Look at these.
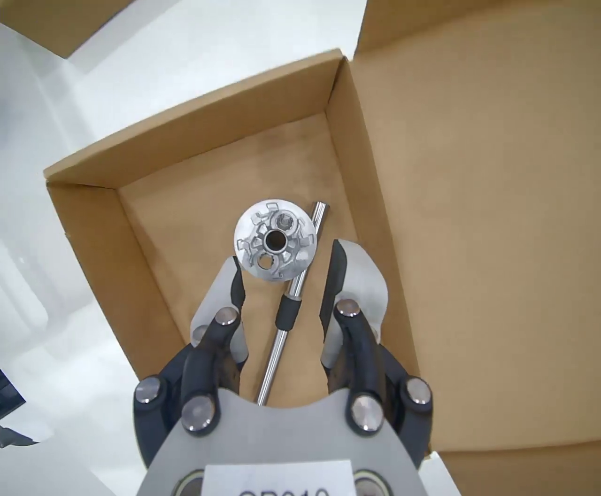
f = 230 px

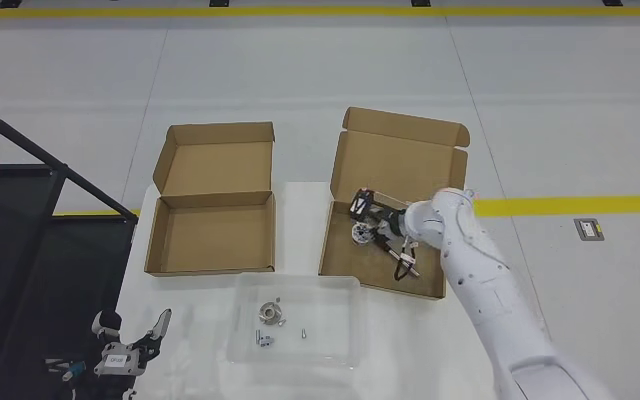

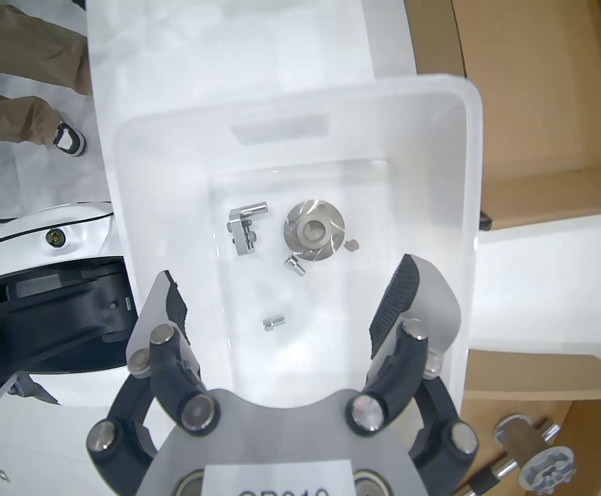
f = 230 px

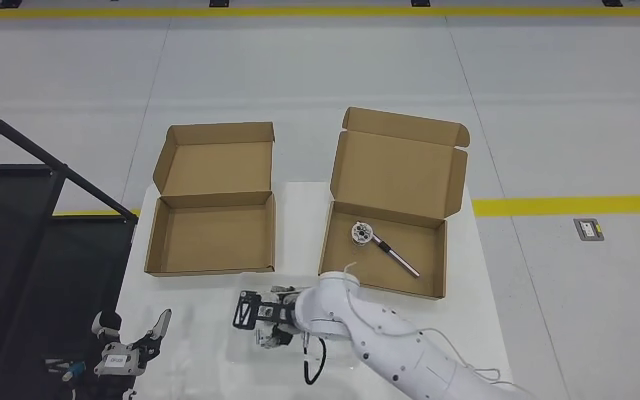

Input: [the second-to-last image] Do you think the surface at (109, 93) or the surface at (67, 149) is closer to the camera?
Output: Looking at the surface at (109, 93) and the surface at (67, 149), what sits nearer the lens is the surface at (109, 93).
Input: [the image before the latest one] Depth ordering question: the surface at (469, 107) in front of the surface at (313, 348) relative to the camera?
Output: yes
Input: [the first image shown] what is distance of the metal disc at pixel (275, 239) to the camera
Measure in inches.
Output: Along the camera's viewing axis, the metal disc at pixel (275, 239) is 6 inches out.
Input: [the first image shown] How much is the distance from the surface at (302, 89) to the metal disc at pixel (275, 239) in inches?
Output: The distance of the surface at (302, 89) from the metal disc at pixel (275, 239) is about 4 inches.
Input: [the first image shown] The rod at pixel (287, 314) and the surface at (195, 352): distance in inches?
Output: The vector from the rod at pixel (287, 314) to the surface at (195, 352) has a length of 6 inches.
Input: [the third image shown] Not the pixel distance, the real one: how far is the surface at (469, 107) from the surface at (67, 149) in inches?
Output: In the real scene, the surface at (469, 107) and the surface at (67, 149) are separated by 46 inches, point to point.
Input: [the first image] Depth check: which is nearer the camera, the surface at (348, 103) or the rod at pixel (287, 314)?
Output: Of the surface at (348, 103) and the rod at pixel (287, 314), the camera is closer to the surface at (348, 103).
